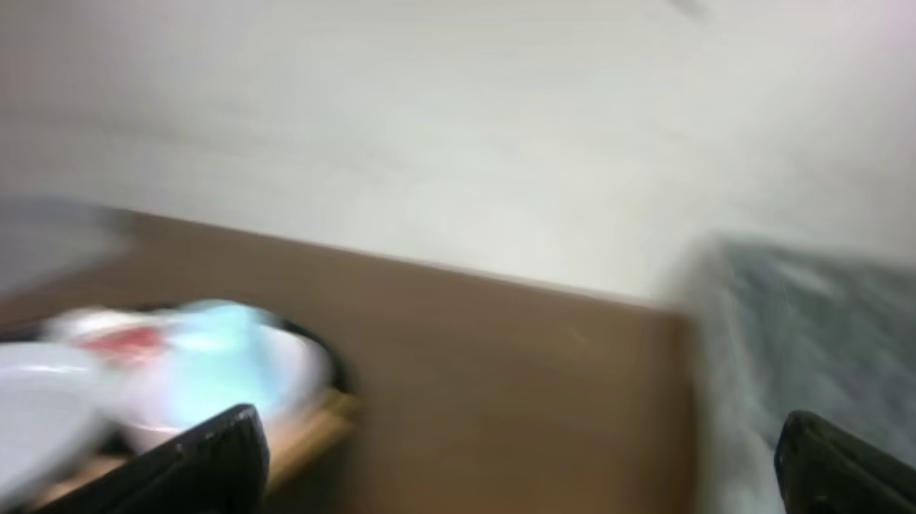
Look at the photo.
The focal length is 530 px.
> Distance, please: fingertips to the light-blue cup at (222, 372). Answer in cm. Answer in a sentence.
Measured at the fingertips, my distance to the light-blue cup at (222, 372) is 33.1 centimeters.
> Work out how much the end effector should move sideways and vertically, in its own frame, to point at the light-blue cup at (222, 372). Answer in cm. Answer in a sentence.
To center the light-blue cup at (222, 372) on the tool axis, the gripper moves 19.8 centimeters left and 15.8 centimeters down.
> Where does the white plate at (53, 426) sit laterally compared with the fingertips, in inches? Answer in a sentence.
Taken left-right from the claw, the white plate at (53, 426) is located 12.6 inches left.
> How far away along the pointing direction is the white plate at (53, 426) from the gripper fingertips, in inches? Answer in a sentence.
Looking down the gripper's axis, the fingertips are behind the white plate at (53, 426) by 7.9 inches.
